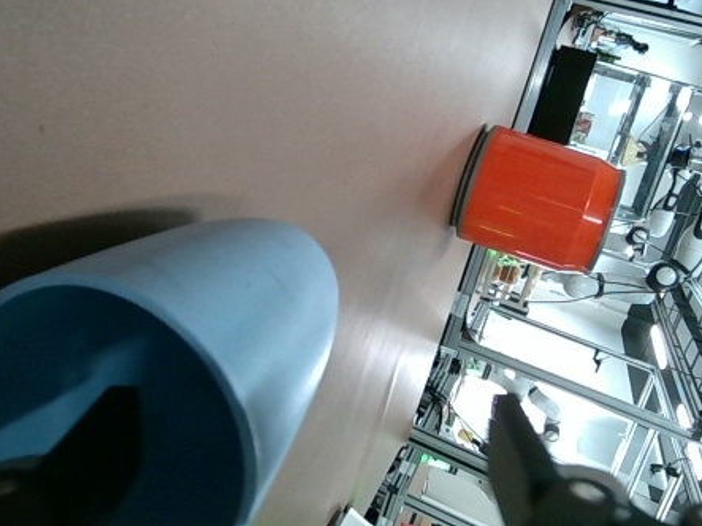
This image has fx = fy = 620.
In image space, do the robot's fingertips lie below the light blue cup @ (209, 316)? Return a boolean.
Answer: True
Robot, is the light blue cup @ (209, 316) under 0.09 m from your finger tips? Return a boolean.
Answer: True
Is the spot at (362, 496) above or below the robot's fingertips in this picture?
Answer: Below
